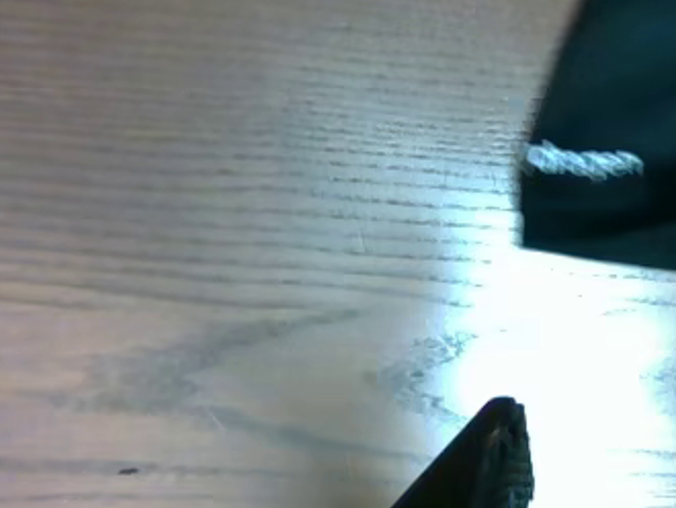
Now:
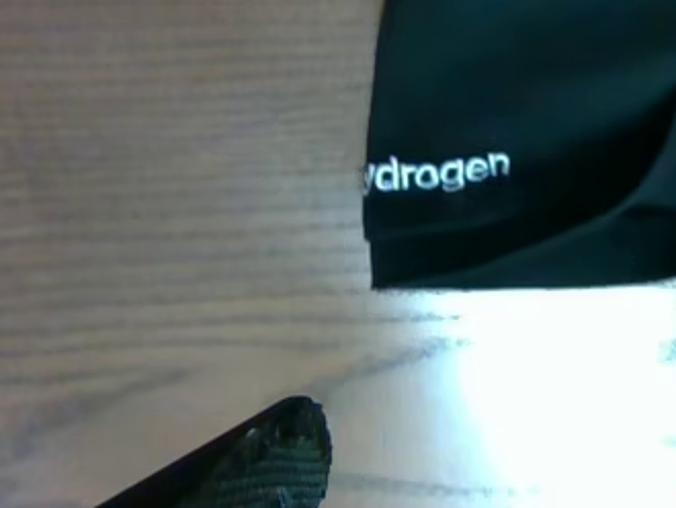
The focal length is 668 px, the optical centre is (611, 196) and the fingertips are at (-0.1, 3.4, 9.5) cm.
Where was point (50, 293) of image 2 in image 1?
[269, 234]
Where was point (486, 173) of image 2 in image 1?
[625, 171]
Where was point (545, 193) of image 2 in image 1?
[664, 192]
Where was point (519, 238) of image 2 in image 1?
[637, 222]
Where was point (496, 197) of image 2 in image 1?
[627, 189]
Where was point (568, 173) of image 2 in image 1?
out of view
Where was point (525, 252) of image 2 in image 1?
[639, 234]
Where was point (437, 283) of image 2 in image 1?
[568, 250]
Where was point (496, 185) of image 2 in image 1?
[631, 181]
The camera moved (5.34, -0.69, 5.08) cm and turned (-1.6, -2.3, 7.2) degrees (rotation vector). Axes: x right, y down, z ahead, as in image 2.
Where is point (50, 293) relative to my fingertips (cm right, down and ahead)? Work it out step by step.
In image 1: (269, 234)
Lens distortion: small
Corrected for the turn = (269, 234) rotated by (1.6, 2.3, -7.2) degrees = (309, 255)
Parallax in x = 309 − 50 = 259 px
Pixels from centre = 309 − 611 = -302 px
Depth = (focal length × move right − pixels from centre × move ahead) / parallax = (668 × 5.34 − (-302) × 5.08) / 259 = (3567.12 − (-1534.16)) / 259 = 5101.28 / 259 = 19.7 cm
Right of the camera ≈ -16.8 cm
Down from the camera ≈ 2.9 cm
Offset = (right, down, depth) − fingertips = (-16.8, 2.9, 19.7) − (-0.1, 3.4, 9.5) = (-16.7, -0.5, 10.2) cm
Would the fingertips close on that exact spot? no
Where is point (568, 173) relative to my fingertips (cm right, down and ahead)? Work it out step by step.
In image 1: out of view, so can't triangulate
Depth ≈ 19.7 cm
Right of the camera = (x − centre x) × depth / focal length = (568 − 611) × 19.7 / 668 = -1.3 cm
Down from the camera = (y − centre y) × depth / focal length = (173 − 196) × 19.7 / 668 = -0.7 cm
Offset = (right, down, depth) − fingertips = (-1.3, -0.7, 19.7) − (-0.1, 3.4, 9.5) = (-1.2, -4.1, 10.2) cm
Would the fingertips close on that exact spot? no
